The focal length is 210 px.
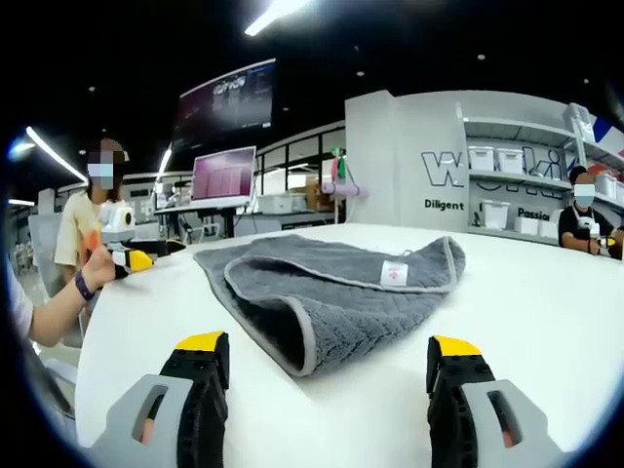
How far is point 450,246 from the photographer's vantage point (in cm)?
29.3

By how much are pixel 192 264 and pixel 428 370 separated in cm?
43.5

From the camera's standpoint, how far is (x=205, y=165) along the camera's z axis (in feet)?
2.70

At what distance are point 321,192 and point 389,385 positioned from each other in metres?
2.95

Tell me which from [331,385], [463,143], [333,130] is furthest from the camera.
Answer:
[333,130]

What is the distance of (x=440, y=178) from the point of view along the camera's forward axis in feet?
7.47

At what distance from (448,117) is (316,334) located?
3.07 meters

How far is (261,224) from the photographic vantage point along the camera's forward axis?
2.39 m

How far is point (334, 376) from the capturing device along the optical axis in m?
0.12

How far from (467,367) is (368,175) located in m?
2.90

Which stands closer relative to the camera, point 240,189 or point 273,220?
point 240,189

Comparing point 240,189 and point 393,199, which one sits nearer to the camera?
point 240,189

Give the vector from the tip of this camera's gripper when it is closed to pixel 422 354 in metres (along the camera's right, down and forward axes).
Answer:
(0.066, 0.031, 0.005)

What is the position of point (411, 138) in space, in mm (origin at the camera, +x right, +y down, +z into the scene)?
(1199, -1451, 2388)

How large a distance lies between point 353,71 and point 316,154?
2160 mm

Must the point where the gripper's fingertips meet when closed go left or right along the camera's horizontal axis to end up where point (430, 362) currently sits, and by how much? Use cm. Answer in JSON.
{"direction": "right", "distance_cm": 4.6}

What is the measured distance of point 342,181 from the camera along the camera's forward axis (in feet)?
8.43

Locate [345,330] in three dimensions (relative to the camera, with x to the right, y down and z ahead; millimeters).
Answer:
(14, 54, 123)

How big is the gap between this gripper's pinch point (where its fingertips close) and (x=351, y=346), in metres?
0.01

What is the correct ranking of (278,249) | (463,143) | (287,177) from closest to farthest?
(278,249)
(463,143)
(287,177)

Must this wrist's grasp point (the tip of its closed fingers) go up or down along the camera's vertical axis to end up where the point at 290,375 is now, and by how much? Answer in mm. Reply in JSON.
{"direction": "down", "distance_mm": 35}

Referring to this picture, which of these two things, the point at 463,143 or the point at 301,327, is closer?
the point at 301,327

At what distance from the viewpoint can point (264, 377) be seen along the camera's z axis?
0.380 feet

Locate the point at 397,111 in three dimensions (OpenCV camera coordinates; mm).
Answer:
(1051, -1921, 2401)

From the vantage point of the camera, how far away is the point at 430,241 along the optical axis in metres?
0.62

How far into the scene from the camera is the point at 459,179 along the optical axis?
6.931ft

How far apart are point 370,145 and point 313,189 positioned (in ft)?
3.43
